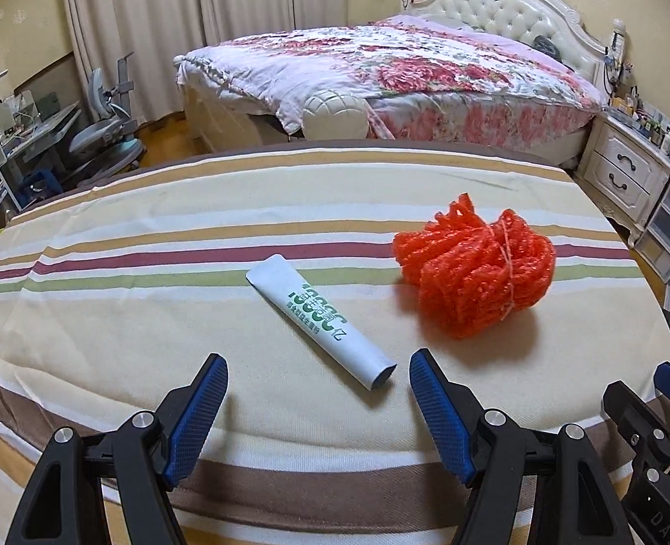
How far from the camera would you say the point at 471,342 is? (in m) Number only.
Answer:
0.136
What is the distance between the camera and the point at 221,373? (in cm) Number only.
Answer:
10.6
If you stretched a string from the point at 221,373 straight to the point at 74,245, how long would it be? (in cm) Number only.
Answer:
21.8
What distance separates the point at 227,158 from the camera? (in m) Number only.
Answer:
0.266
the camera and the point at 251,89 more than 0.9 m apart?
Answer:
Nope
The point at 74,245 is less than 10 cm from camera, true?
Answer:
Nope
